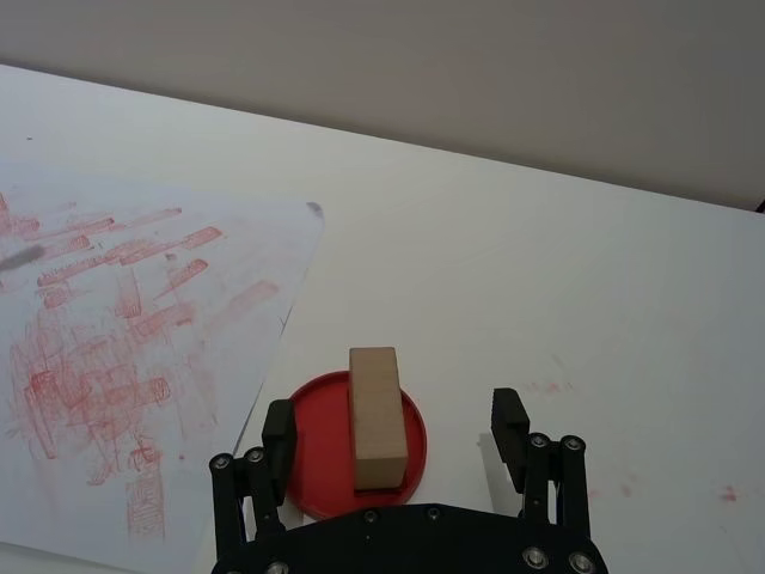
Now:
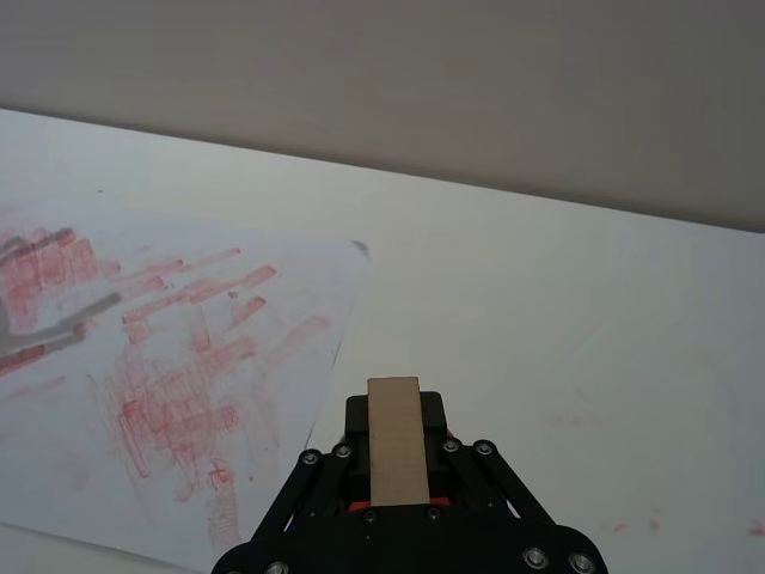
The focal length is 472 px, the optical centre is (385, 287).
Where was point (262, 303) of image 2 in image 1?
[203, 266]
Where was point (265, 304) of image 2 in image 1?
[207, 267]
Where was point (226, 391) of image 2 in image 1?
[157, 361]
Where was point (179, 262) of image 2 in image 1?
[110, 221]
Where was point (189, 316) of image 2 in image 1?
[118, 279]
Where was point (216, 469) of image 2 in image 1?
[141, 447]
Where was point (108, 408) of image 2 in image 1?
[12, 380]
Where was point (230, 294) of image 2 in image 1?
[166, 256]
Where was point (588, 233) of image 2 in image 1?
[558, 202]
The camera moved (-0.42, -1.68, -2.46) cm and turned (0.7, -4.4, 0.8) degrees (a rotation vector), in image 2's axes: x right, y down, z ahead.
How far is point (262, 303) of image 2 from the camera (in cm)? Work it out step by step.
In image 1: (203, 266)
Lens distortion: small
With the camera's turn undone = (203, 266) rotated by (-0.7, 4.4, -0.8) degrees = (243, 274)
Shift in y = 274 - 303 = -29 px
Pixels from centre = 274 - 287 = -13 px
Depth = (focal length * move down - pixels from centre * move ahead) / shift = (472 * (-1.68) - (-13) * (-2.46)) / (-29) = (-792.96 - 31.98) / (-29) = -824.94 / (-29) = 28.4 cm
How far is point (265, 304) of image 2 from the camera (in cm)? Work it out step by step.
In image 1: (207, 267)
Lens distortion: small
With the camera's turn undone = (207, 267) rotated by (-0.7, 4.4, -0.8) degrees = (247, 275)
Shift in y = 275 - 304 = -29 px
Pixels from centre = 275 - 287 = -12 px
Depth = (focal length * move down - pixels from centre * move ahead) / shift = (472 * (-1.68) - (-12) * (-2.46)) / (-29) = (-792.96 - 29.52) / (-29) = -822.48 / (-29) = 28.4 cm
